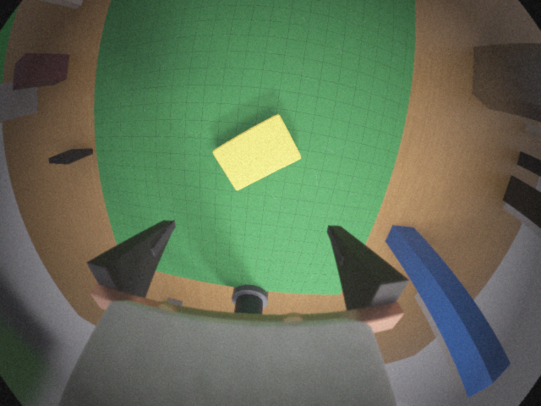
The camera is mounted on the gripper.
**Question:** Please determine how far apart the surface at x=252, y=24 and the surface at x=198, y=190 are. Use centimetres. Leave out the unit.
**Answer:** 29.5

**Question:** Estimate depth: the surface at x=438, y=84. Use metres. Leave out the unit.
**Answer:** 0.873

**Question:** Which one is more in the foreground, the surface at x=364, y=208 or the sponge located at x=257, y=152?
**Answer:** sponge located at x=257, y=152

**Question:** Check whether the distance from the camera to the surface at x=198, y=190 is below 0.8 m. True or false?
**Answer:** True

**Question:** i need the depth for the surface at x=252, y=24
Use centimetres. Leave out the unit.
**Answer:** 21.7

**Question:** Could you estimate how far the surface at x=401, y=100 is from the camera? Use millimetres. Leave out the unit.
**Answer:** 257

